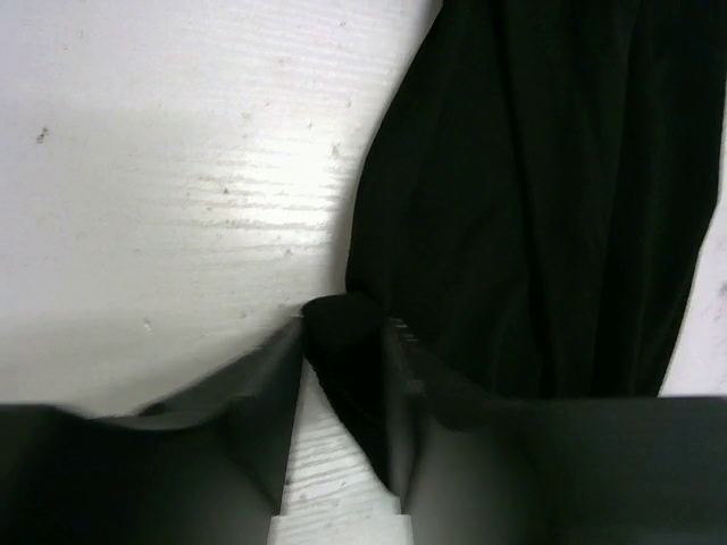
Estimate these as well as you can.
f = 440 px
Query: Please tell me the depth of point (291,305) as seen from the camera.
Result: ~16 centimetres
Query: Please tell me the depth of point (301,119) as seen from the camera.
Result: ~16 centimetres
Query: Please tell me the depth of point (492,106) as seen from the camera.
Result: ~19 centimetres
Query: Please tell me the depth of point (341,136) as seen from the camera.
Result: ~17 centimetres
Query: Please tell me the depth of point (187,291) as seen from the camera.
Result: ~15 centimetres
